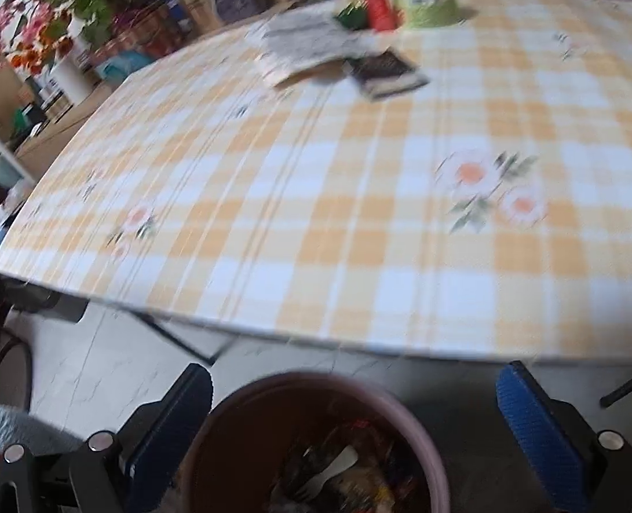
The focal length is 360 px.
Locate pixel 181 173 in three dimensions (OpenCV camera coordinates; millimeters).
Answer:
(-124, -76, 305)

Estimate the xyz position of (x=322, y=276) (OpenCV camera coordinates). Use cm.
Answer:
(0.3, 1.0, 18.9)

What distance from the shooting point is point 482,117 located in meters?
0.219

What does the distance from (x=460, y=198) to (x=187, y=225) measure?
7.48 inches

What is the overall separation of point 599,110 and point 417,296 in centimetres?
21.1

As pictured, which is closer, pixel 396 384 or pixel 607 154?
pixel 607 154

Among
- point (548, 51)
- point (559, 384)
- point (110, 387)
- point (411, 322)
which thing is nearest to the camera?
point (411, 322)

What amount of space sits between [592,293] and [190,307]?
0.221 metres

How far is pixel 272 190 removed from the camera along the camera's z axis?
24.2 centimetres

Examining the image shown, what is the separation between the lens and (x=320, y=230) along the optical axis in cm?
20.7

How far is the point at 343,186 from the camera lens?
221mm

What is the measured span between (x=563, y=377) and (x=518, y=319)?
53.7 centimetres

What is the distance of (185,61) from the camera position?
560 mm

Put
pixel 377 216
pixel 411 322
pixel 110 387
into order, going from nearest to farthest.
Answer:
1. pixel 411 322
2. pixel 377 216
3. pixel 110 387

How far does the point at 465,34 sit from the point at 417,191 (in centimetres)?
24.5

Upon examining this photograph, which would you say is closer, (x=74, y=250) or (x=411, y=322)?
(x=411, y=322)

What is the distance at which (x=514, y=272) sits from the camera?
152mm

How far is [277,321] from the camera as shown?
18.3 centimetres

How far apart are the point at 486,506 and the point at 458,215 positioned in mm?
543

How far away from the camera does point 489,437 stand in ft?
1.642

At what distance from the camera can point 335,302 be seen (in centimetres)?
17.7

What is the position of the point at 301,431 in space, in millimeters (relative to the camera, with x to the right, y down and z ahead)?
(-23, 224, 422)

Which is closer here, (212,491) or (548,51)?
(548,51)
